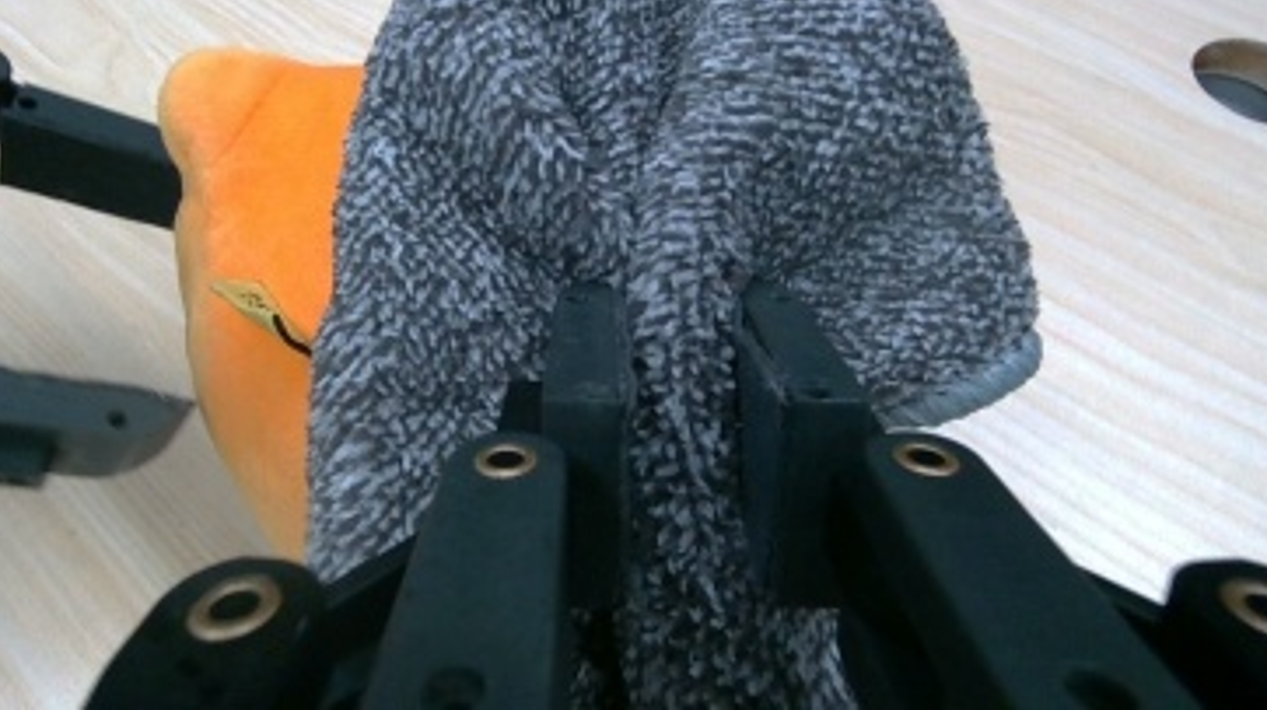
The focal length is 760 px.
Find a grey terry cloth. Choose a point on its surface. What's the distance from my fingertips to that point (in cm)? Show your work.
Where the fingertips would meet: pixel (664, 334), depth ≈ 11.2 cm
Grey terry cloth: pixel (670, 96), depth ≈ 10.6 cm
Ahead = object depth − fingertip depth = 10.6 − 11.2 = -0.6 cm
Right of the fingertips ≈ 0.0 cm
Down from the fingertips ≈ -3.3 cm
Distance = √(ahead² + right² + down²) = √((-0.6)² + 0.0² + (-3.3)²) = 3.4 cm
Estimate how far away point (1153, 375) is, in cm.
22.5
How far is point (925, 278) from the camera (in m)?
0.099
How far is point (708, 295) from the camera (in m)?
0.092
